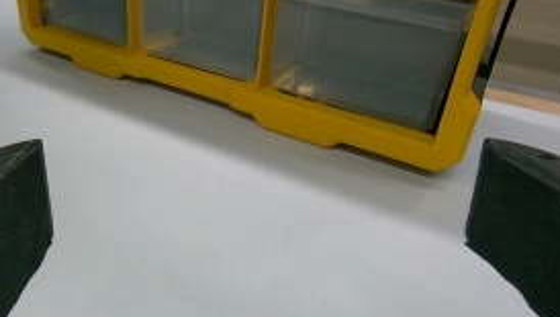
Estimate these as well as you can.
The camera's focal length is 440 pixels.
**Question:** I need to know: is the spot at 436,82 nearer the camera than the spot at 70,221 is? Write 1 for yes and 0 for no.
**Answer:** 0

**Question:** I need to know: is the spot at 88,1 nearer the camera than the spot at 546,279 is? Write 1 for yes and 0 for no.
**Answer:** 0

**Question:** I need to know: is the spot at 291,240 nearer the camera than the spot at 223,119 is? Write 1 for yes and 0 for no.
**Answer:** 1

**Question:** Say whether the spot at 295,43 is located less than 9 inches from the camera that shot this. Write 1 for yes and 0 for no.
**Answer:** 0

